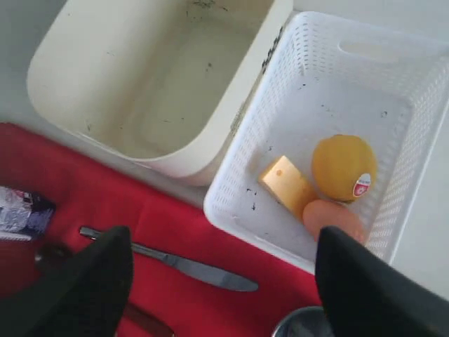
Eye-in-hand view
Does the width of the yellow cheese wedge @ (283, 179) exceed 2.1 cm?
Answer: Yes
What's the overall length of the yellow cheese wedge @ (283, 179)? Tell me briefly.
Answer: 5.5 cm end to end.
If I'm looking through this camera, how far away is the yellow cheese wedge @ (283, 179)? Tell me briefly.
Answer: 33.2 cm from the camera.
